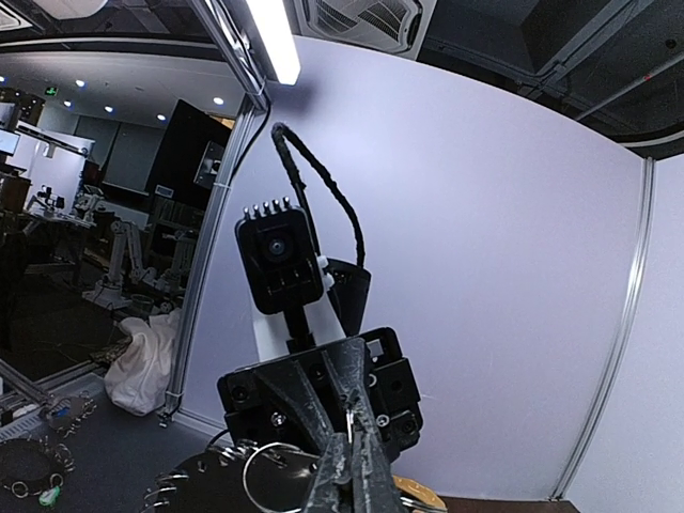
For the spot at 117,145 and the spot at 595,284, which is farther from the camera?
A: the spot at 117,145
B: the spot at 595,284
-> A
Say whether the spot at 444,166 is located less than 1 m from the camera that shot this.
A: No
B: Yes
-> B
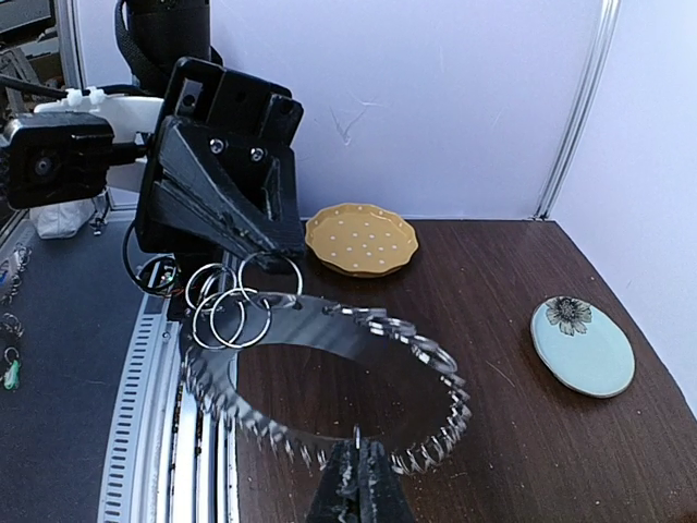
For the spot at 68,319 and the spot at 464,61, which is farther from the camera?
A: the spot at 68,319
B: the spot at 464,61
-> B
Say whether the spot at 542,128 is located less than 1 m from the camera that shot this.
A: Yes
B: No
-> A
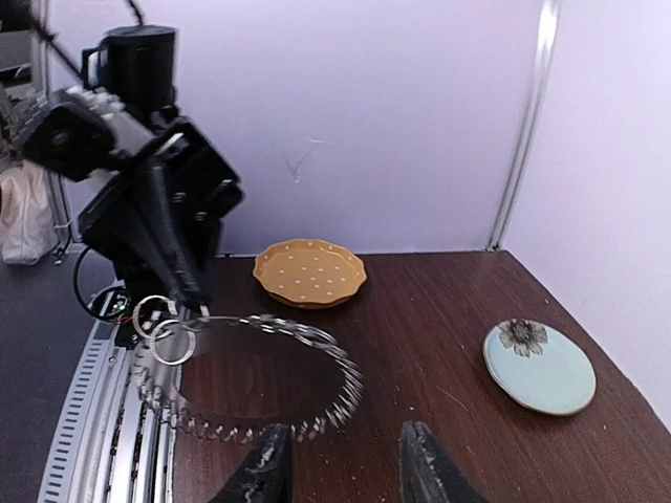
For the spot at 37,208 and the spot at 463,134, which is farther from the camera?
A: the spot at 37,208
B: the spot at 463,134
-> B
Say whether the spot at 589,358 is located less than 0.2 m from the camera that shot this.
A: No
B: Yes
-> A
